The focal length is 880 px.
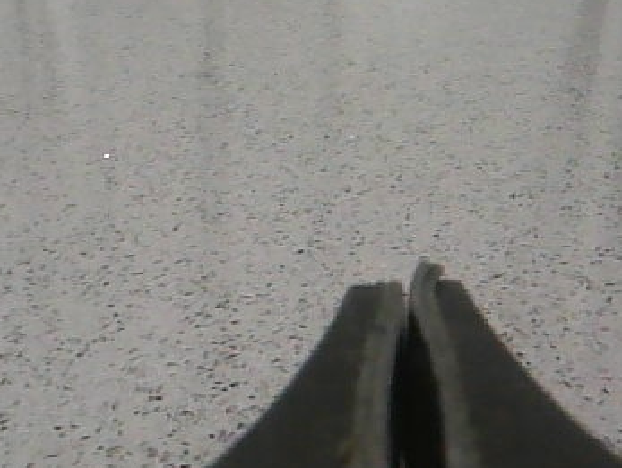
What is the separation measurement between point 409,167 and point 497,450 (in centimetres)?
29.1

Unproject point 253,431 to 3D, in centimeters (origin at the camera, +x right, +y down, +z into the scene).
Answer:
(-0.5, 1.8, 8.3)

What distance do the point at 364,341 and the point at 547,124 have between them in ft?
1.047

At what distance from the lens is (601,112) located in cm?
40.9

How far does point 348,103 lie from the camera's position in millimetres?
431

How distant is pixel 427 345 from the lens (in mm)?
102

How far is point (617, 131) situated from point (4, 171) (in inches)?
10.44

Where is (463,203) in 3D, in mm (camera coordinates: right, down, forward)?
(58, -11, 333)

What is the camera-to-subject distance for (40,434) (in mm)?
237

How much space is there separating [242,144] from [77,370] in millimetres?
155

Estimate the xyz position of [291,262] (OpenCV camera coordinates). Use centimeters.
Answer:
(-0.6, 0.9, 30.2)

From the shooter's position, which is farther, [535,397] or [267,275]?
[267,275]

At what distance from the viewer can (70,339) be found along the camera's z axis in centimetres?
27.1

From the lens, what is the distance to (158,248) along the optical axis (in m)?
0.314

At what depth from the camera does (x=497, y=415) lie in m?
0.084

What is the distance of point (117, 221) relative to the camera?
13.13 inches

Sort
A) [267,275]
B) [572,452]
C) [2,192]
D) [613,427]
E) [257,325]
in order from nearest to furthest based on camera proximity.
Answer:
[572,452], [613,427], [257,325], [267,275], [2,192]

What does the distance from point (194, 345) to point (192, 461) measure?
47 millimetres

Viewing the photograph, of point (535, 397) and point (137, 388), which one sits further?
point (137, 388)

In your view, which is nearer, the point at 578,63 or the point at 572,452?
the point at 572,452

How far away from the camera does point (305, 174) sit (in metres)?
0.360

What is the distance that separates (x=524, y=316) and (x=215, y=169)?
154 mm

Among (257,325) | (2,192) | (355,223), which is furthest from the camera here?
(2,192)
